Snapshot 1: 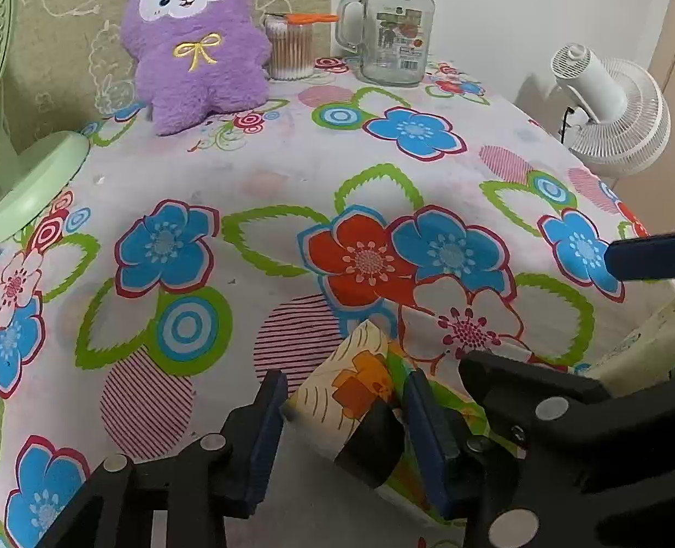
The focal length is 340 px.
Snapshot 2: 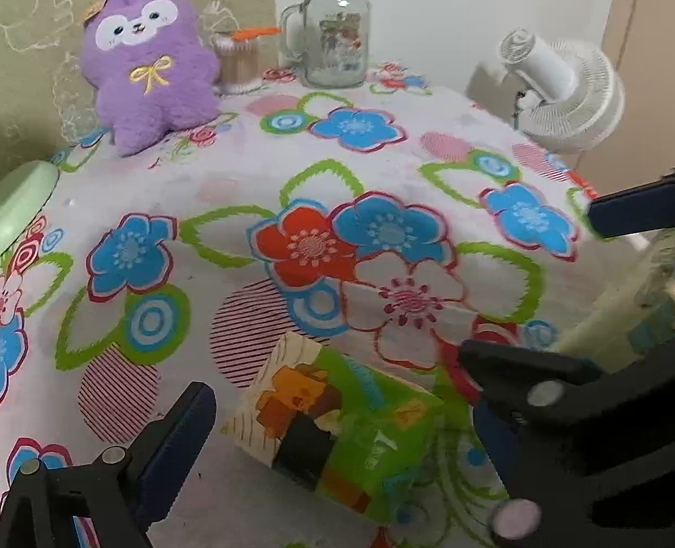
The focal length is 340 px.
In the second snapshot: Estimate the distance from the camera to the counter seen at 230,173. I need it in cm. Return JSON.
{"result_cm": 24.6}
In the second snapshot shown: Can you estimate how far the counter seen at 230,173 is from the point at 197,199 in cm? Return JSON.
{"result_cm": 3.6}
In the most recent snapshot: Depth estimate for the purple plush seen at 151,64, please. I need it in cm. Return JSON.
{"result_cm": 23.9}
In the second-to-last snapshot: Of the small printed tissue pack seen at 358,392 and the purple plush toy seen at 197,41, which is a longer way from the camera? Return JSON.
{"result": "purple plush toy"}
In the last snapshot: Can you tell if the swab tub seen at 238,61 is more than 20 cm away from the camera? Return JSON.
{"result": true}
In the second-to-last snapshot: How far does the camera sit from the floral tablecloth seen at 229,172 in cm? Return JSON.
{"result_cm": 23.0}
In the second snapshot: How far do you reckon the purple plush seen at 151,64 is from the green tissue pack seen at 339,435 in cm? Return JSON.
{"result_cm": 34.2}
